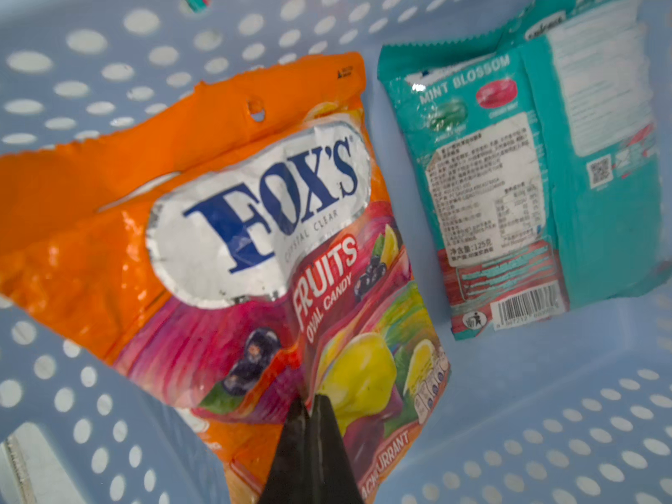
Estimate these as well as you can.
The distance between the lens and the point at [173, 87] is 9.9 centimeters.
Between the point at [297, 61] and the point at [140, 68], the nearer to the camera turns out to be the point at [140, 68].
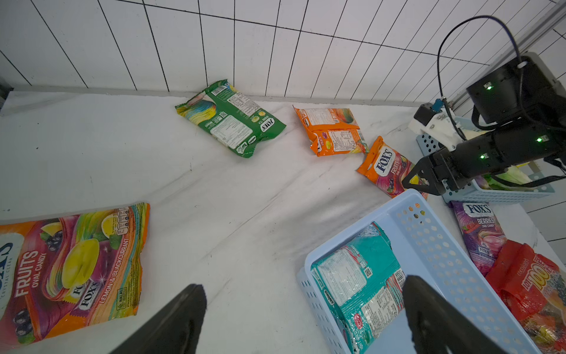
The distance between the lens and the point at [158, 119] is 37.4 centimeters.
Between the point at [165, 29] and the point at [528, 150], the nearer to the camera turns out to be the point at [528, 150].
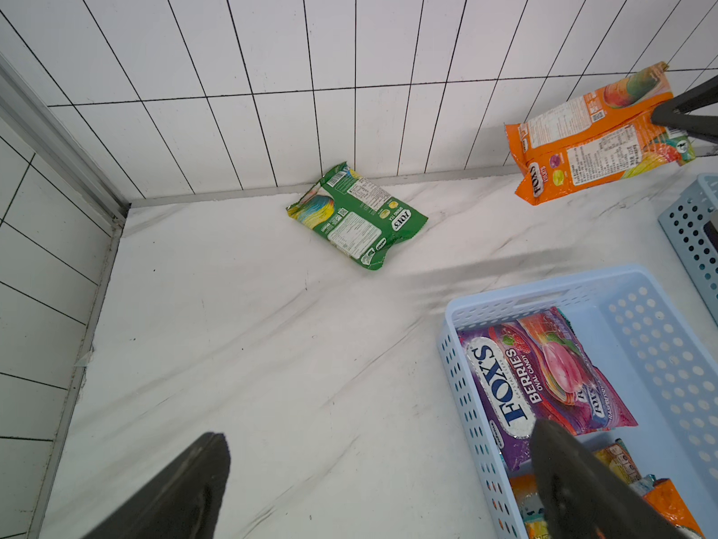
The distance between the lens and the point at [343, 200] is 46.3 centimeters.
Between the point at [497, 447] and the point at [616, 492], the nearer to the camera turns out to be the point at [616, 492].
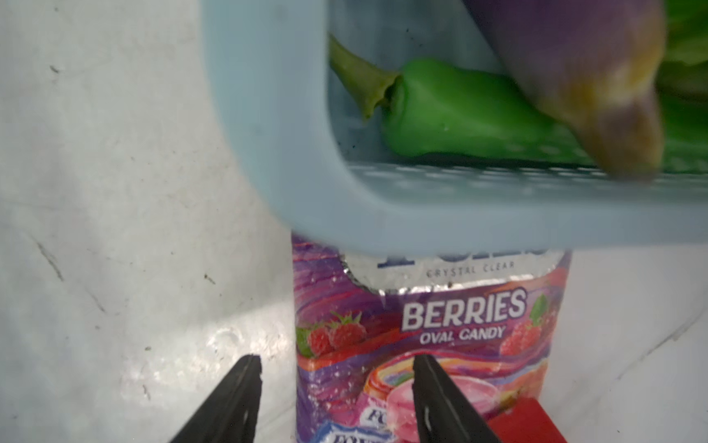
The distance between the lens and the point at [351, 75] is 8.3 centimeters.
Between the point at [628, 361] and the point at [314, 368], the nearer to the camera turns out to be the point at [314, 368].
